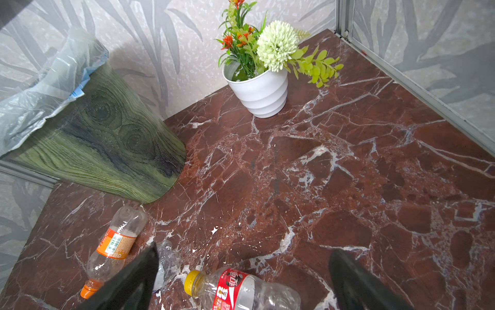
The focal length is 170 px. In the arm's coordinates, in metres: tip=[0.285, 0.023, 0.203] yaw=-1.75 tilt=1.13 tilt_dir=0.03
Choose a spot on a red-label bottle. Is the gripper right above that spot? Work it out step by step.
Red-label bottle: at (241, 290)
Going straight down, the gripper lands at: (297, 275)
Offset right in the picture: about -0.060 m
Offset up in the picture: about -0.015 m
Picture right, in the arm's axes = (cos(yaw), sin(yaw)) = (cos(-1.75), sin(-1.75)) = (-0.178, -0.984)
Picture up, in the arm's axes = (-sin(yaw), cos(yaw)) = (0.984, -0.178)
Move = offset right * picture right + offset up * picture up = -0.060 * (-0.178, -0.984) + (-0.015) * (0.984, -0.178) = (-0.004, 0.062) m
Target = tip + move = (0.285, 0.023) + (-0.004, 0.062) = (0.281, 0.085) m
Distance to move = sqrt((-0.004)^2 + 0.062^2) = 0.062 m
Lined up (within 0.02 m)? 0.062 >= 0.02, so no
